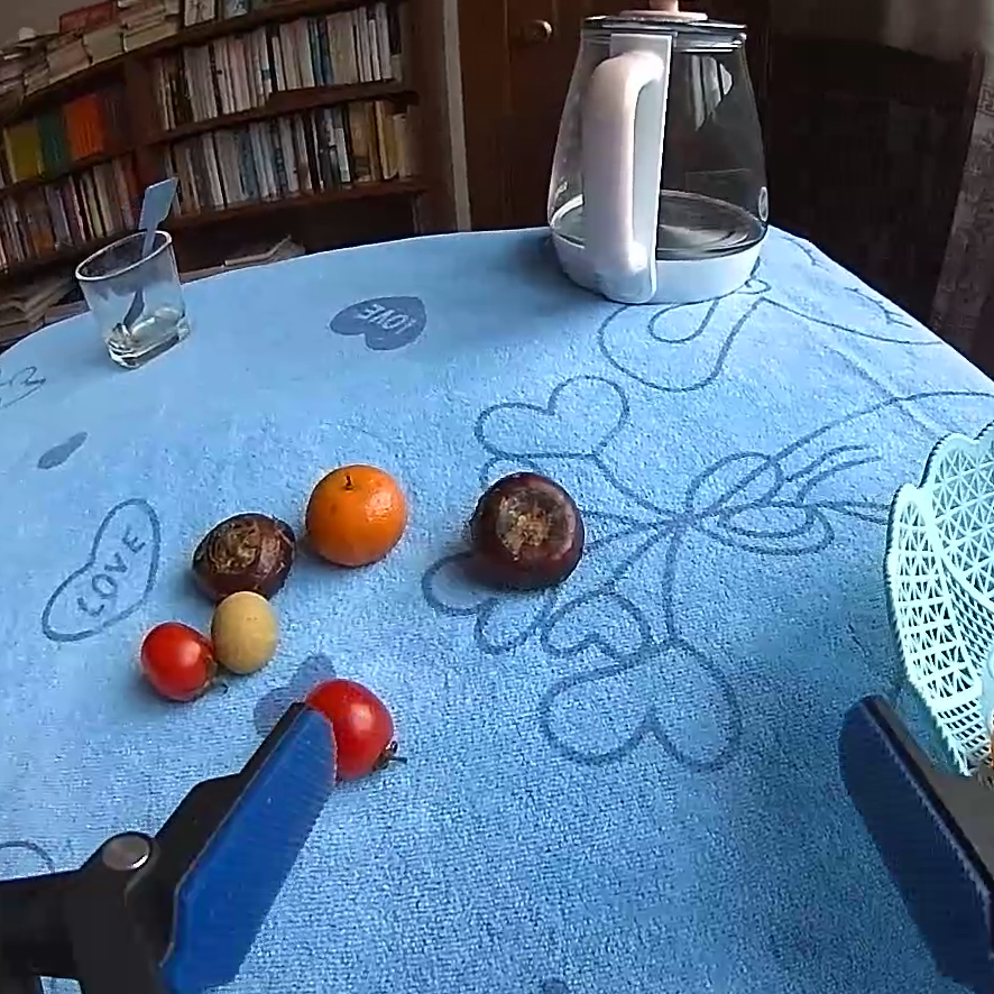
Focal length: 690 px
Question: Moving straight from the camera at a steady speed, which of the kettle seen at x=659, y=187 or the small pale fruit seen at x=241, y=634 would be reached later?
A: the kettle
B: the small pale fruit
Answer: A: the kettle

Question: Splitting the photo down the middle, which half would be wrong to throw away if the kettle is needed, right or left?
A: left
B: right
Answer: B: right

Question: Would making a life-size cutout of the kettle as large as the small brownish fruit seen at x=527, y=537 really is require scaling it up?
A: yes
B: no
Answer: B: no

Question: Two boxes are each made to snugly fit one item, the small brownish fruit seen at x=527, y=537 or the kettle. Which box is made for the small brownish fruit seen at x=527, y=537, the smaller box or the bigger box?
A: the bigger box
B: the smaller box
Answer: B: the smaller box

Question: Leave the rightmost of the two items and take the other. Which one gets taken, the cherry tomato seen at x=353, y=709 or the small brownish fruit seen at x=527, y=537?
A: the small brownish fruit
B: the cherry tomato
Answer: B: the cherry tomato

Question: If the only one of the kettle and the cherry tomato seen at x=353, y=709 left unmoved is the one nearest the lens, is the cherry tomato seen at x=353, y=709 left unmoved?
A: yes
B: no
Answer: A: yes

